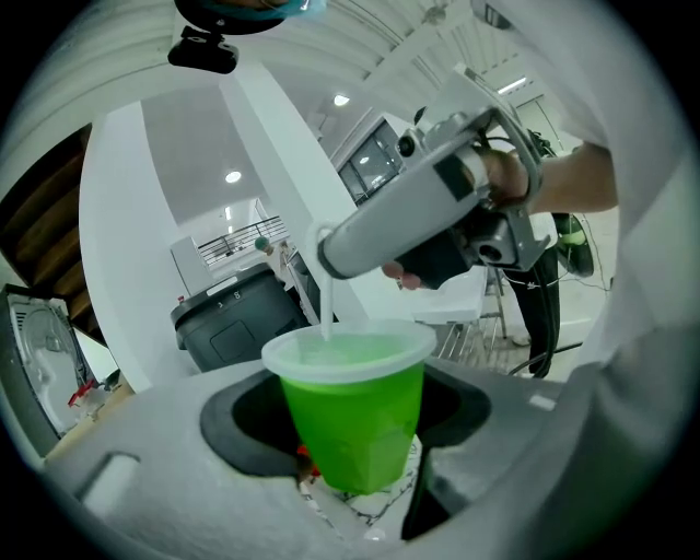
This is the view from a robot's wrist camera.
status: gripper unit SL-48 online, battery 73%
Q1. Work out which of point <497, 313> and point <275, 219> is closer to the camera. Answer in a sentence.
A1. That's point <497, 313>.

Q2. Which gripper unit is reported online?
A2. SL-48

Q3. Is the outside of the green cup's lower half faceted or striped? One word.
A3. Faceted

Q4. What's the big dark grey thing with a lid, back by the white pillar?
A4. a bin or storage container

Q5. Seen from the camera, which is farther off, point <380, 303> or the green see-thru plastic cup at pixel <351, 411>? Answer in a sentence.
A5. Point <380, 303> is further.

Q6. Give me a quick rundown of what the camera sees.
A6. A fisheye view of a bright indoor space with white walls and ceiling lights. A green cup with a pale rim sits between the dark gripper pads in front, and a hand holds a grey handheld device behind it. A dark lidded bin, a wooden staircase and another person's leg are in the background.

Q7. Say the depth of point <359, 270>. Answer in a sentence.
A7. Its depth is about 7.7 cm.

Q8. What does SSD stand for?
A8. solid-state drive

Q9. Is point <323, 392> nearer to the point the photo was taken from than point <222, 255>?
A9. yep

